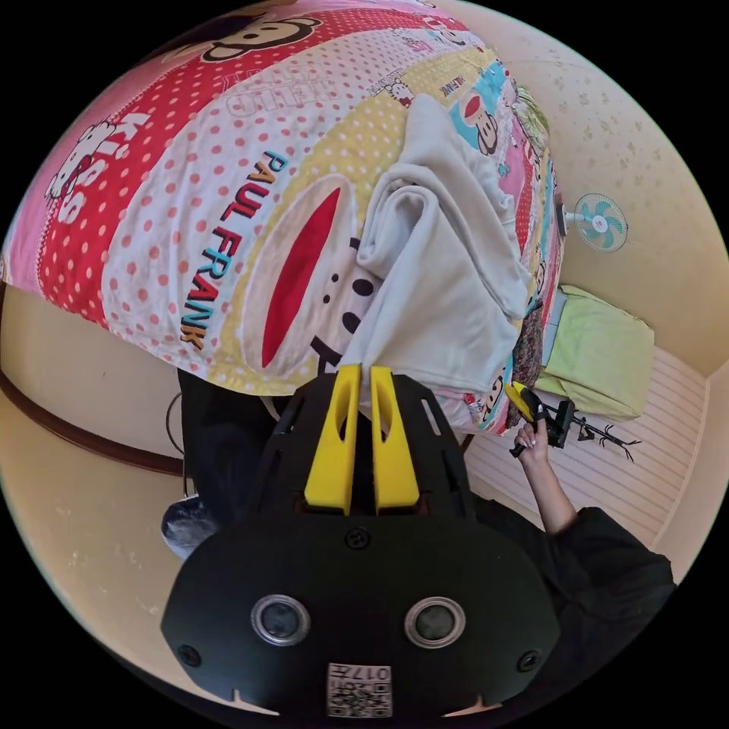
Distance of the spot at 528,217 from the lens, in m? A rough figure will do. ~0.43 m
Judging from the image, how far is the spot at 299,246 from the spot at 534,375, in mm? ~1044 mm
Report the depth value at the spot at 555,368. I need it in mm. ~1435 mm
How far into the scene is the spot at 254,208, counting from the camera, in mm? ~115 mm
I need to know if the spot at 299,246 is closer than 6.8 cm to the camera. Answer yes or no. no
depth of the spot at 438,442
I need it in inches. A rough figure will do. ~3 in
